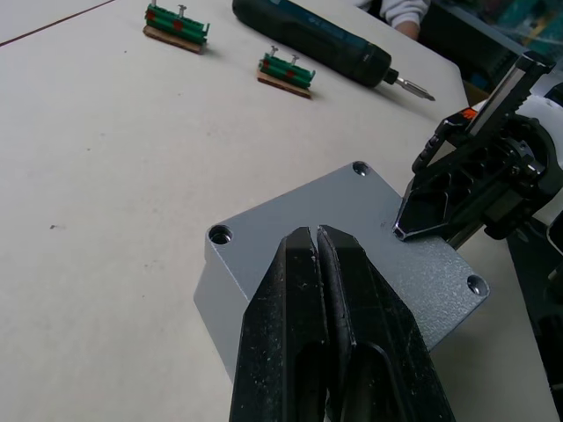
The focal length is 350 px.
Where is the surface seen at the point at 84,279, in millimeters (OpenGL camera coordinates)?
(-82, -29, -144)

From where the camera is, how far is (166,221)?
0.176 metres

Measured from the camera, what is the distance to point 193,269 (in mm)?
165

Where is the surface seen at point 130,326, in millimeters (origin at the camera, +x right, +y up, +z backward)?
(-61, -47, -139)

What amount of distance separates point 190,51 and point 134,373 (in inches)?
9.75

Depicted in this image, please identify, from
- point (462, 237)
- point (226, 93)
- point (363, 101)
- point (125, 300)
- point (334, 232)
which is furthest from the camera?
point (363, 101)

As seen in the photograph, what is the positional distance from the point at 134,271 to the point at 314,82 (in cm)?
25.5

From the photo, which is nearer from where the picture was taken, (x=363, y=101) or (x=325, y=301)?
(x=325, y=301)

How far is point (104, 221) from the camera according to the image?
16.3cm

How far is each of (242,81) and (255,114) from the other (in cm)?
4.2

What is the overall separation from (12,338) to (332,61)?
1.124 ft

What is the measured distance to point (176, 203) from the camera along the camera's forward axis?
0.186 metres

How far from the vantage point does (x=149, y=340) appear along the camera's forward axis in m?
0.138

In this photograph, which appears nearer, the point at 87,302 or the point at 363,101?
the point at 87,302

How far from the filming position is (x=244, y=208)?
7.95 inches

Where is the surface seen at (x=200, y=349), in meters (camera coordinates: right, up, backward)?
(-0.034, -0.058, -0.144)

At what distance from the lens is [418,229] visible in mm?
136

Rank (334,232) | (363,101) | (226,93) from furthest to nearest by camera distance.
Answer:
1. (363,101)
2. (226,93)
3. (334,232)

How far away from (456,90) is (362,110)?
9.41 inches

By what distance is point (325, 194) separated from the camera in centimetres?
14.0

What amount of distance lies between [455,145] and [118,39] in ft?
0.804

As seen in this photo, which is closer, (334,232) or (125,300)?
(334,232)

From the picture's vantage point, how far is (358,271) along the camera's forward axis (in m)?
0.072
